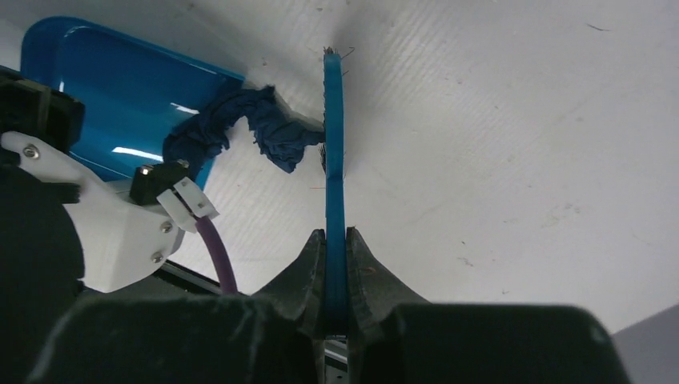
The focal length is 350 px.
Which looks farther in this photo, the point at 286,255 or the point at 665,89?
the point at 286,255

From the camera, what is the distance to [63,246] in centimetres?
8.5

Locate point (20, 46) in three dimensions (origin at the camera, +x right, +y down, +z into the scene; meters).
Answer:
(-0.202, -0.093, 0.220)

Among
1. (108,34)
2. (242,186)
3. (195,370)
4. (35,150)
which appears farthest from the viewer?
(242,186)

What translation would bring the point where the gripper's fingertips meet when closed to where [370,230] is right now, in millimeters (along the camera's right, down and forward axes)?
(30, 15, 142)

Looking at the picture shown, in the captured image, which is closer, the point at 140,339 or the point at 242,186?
the point at 140,339

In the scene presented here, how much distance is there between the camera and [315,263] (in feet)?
0.32

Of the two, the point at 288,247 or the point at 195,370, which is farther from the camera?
the point at 288,247

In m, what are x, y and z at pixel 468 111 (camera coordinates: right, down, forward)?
(0.088, -0.054, 0.229)

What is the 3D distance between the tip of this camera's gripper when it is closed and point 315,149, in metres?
0.11

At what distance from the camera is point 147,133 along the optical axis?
0.25 m

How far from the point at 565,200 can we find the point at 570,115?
0.239 ft

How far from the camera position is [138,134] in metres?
0.25

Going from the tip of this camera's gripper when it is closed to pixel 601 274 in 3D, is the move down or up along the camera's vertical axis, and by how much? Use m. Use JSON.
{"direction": "down", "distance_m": 0.058}

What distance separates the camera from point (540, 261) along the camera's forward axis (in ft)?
0.99

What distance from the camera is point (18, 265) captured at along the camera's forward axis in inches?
2.85

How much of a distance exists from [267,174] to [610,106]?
241mm

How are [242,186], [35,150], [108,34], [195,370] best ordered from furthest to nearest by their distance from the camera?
[242,186], [108,34], [35,150], [195,370]

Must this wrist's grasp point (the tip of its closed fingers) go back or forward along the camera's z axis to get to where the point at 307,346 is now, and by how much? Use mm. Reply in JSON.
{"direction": "back", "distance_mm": 101}

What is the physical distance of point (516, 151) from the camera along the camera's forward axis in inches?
9.57

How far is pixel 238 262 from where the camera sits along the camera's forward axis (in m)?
0.32

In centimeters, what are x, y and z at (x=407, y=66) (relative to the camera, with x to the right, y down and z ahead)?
(4.4, -7.9, 21.4)

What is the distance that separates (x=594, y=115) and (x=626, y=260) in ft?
0.52

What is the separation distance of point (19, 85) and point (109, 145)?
0.436 feet

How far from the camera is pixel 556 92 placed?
0.716ft

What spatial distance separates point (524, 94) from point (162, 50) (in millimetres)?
233

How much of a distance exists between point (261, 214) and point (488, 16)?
21.3cm
